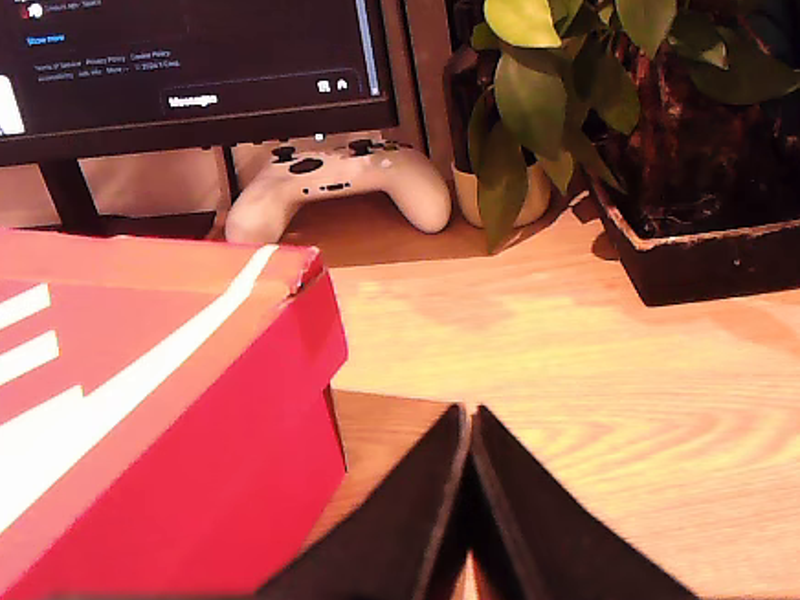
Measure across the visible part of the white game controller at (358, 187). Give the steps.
Physical size ~ 14.8 cm
Opposite edges: (238, 196), (445, 182)
Apparent size = sqrt((445 - 238)**2 + (196 - 182)**2) = 207 px
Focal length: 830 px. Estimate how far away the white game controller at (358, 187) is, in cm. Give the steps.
Depth = focal length * physical size / apparent size = 830 * 14.8 / 207 = 59.3 cm
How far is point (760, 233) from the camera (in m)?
0.443
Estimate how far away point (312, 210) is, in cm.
65.1
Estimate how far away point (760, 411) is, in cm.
37.9
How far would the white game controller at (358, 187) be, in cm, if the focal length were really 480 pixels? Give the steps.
Depth = focal length * physical size / apparent size = 480 * 14.8 / 207 = 34.3 cm
